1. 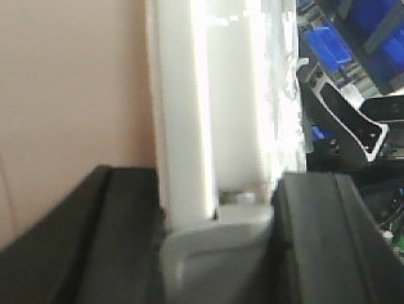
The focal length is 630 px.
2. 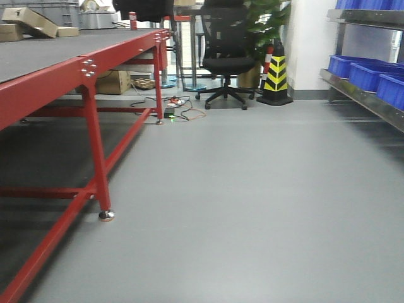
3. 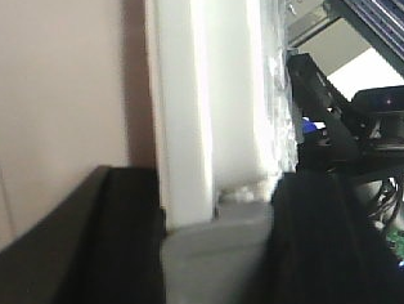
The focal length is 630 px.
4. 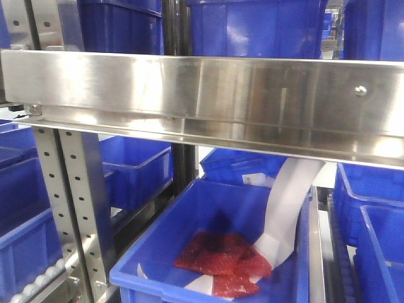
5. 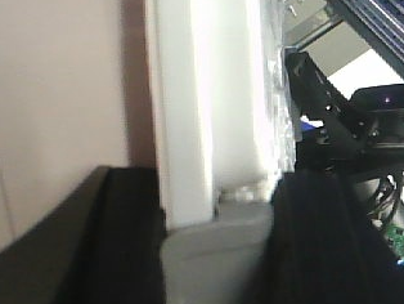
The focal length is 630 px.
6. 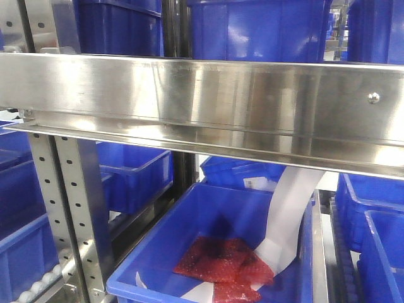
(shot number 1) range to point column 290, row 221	0.09 m
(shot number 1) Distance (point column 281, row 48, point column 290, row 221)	0.07 m
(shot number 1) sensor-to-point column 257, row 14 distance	0.10 m
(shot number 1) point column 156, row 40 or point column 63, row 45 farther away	point column 63, row 45
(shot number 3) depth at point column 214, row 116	0.10 m
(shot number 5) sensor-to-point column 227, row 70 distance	0.10 m
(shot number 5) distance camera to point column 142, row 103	0.11 m
